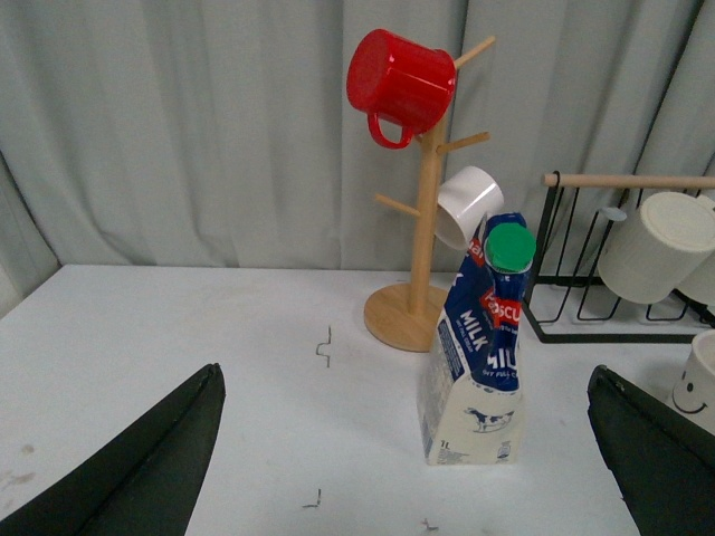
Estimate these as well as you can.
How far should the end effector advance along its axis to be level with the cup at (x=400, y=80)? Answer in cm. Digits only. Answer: 30.5
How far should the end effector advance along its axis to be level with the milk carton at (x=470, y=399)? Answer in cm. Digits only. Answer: 15.2
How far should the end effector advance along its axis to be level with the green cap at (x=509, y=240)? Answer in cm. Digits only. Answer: 17.6
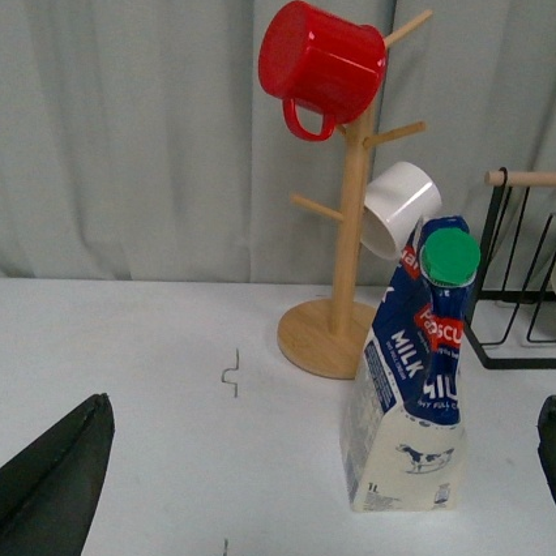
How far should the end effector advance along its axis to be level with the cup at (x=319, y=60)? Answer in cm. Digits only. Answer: 30.5
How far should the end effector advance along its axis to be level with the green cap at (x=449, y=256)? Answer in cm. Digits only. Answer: 17.2
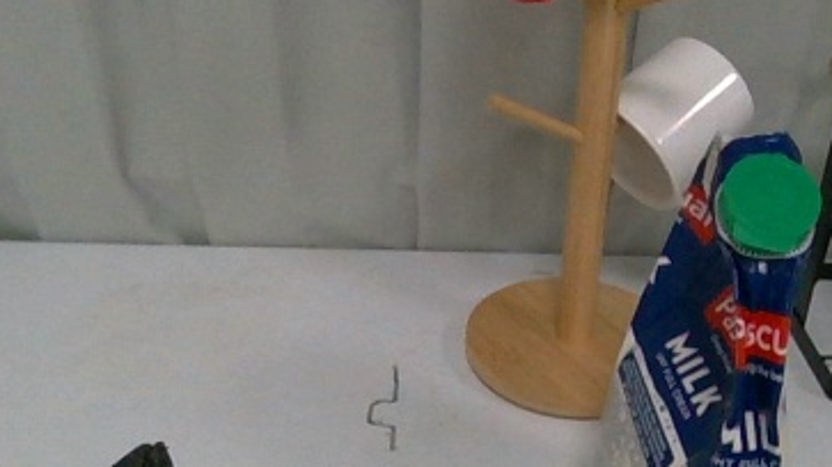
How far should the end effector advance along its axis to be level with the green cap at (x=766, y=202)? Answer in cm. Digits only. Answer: 17.2
